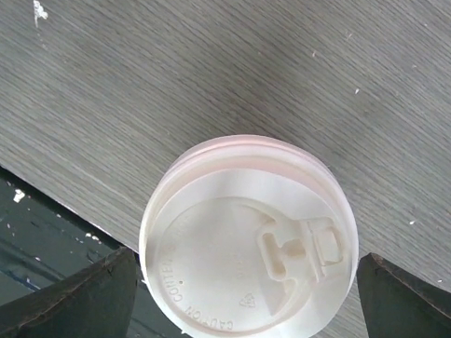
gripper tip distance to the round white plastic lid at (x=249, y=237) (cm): 1.0
